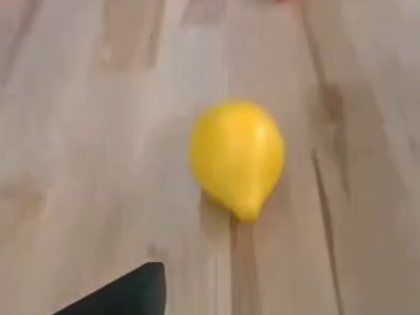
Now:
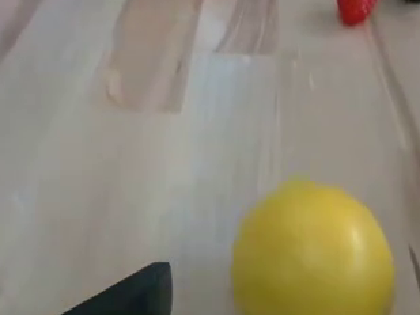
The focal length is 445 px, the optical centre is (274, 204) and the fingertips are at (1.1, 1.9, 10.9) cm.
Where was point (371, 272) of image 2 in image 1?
[268, 149]
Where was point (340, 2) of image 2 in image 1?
out of view
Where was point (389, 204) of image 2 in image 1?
[300, 122]
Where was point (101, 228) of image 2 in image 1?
[108, 142]
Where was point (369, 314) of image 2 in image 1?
[267, 172]
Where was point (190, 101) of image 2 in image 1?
[162, 61]
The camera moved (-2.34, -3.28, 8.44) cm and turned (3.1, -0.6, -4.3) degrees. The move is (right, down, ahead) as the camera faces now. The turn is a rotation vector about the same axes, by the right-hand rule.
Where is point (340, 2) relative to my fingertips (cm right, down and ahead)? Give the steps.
In image 1: out of view, so can't triangulate
Depth by eye ≈ 24.7 cm
Right of the camera = (x - centre x) × depth / focal length = (340 - 274) × 24.7 / 445 = 3.7 cm
Down from the camera = (y - centre y) × depth / focal length = (2 - 204) × 24.7 / 445 = -11.2 cm
Offset = (right, down, depth) - fingertips = (3.7, -11.2, 24.7) - (1.1, 1.9, 10.9) = (2.6, -13.1, 13.8) cm
Between the fingers? no
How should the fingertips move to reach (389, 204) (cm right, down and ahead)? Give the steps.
In image 1: (300, 122)
Lens distortion: small
With the camera's turn undone = (300, 122) rotated by (-3.1, 0.6, 4.3) degrees = (310, 149)
Parallax in x = 310 - 389 = -79 px
Pixels from centre = 310 - 274 = 36 px
Depth = (focal length × move right - pixels from centre × move ahead) / parallax = (445 × (-2.34) - 36 × 8.44) / (-79) = (-1041.3 - 303.84) / (-79) = -1345.14 / (-79) = 17.0 cm
Right of the camera = (x - centre x) × depth / focal length = (389 - 274) × 17.0 / 445 = 4.4 cm
Down from the camera = (y - centre y) × depth / focal length = (204 - 204) × 17.0 / 445 = 0.0 cm
Offset = (right, down, depth) - fingertips = (4.4, 0.0, 17.0) - (1.1, 1.9, 10.9) = (3.3, -1.9, 6.1) cm
Between the fingers? no
